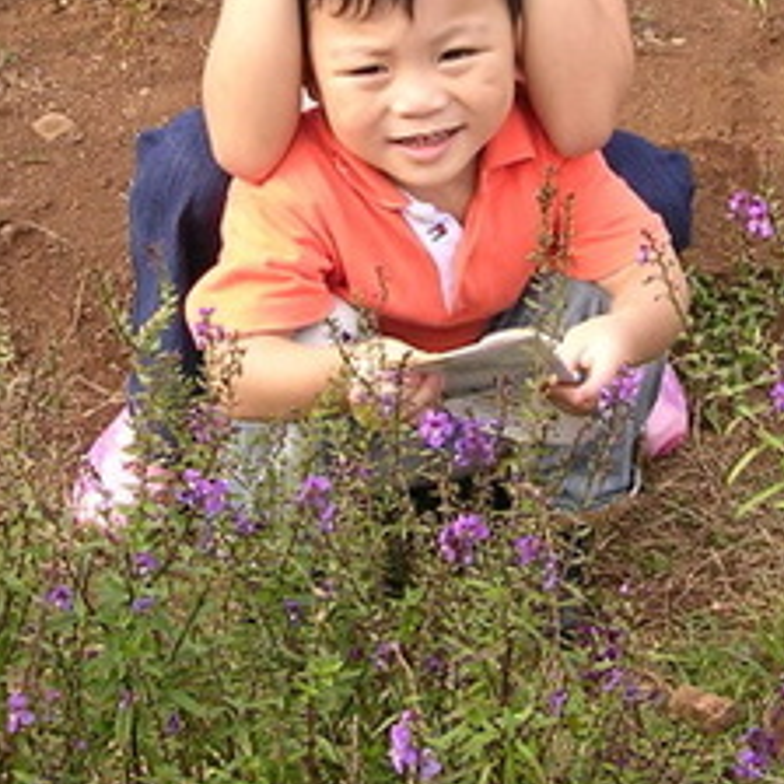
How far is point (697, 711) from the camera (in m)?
2.857
